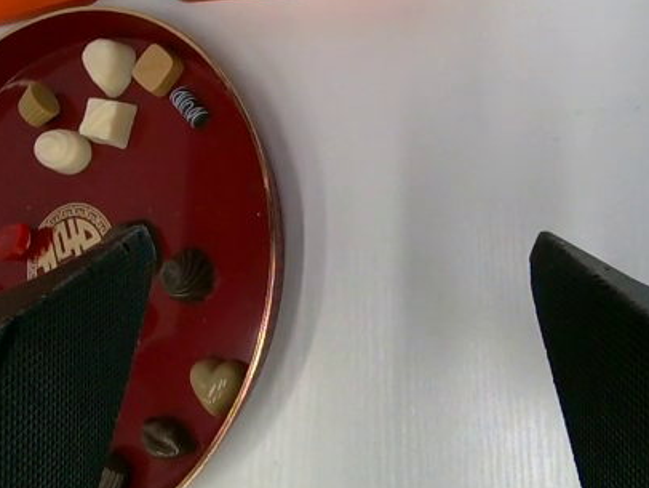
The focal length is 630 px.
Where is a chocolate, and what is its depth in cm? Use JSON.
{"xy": [165, 437], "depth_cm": 31.6}
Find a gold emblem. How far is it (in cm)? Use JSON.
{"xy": [77, 224], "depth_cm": 37.6}
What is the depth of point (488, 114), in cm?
29.8
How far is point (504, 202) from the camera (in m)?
0.288
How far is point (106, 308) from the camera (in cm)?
12.2
